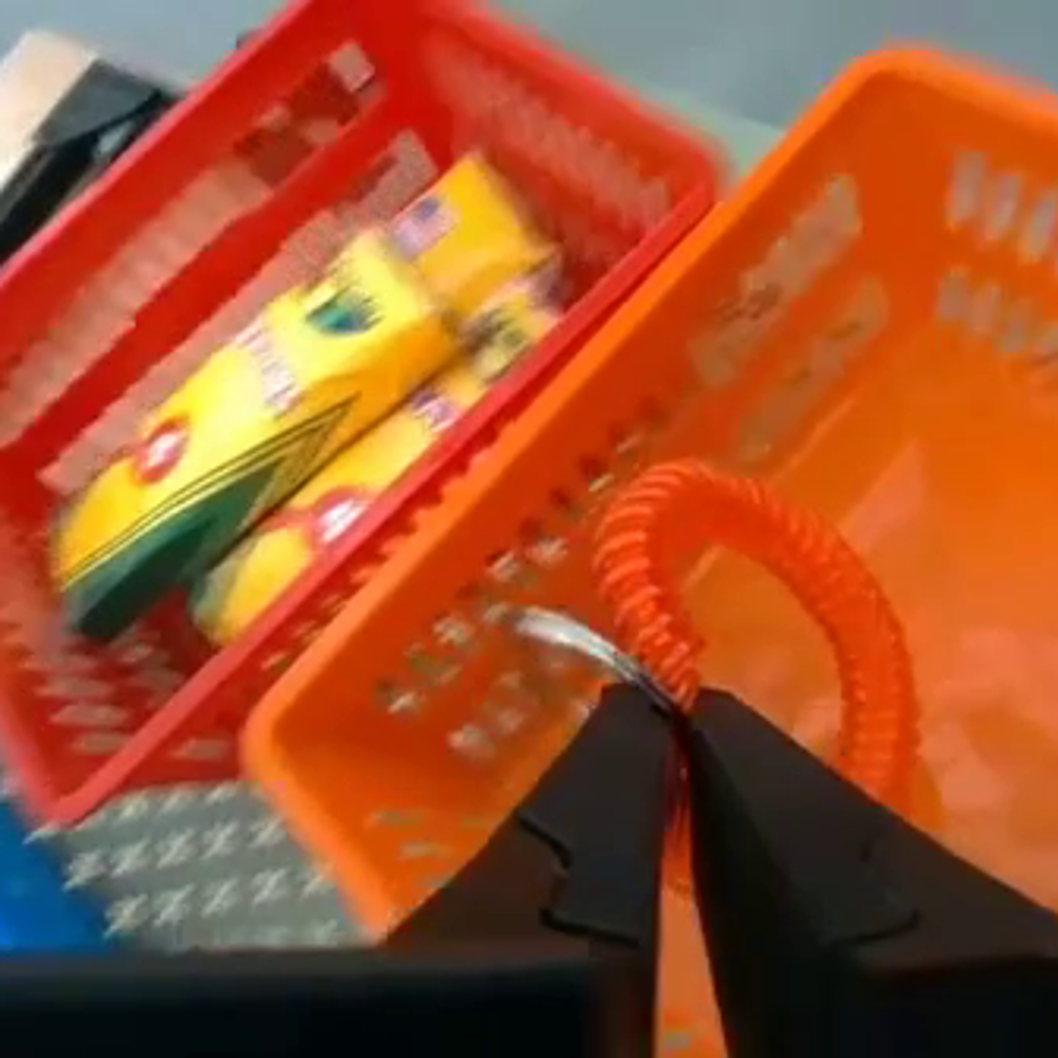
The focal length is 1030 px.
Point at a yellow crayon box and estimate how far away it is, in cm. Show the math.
Pixel: (347, 341)
Opposite edges: (61, 584), (419, 281)
Size in the image = sqrt((419 - 61)**2 + (584 - 281)**2) = 469 px
Actual size ~ 9.5 cm
Depth = focal length * actual size / size in the image = 1030 * 9.5 / 469 = 20.9 cm
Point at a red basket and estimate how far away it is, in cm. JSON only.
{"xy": [376, 89], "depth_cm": 23.1}
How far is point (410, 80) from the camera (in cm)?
22.9
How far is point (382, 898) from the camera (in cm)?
13.6
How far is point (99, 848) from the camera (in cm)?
21.3
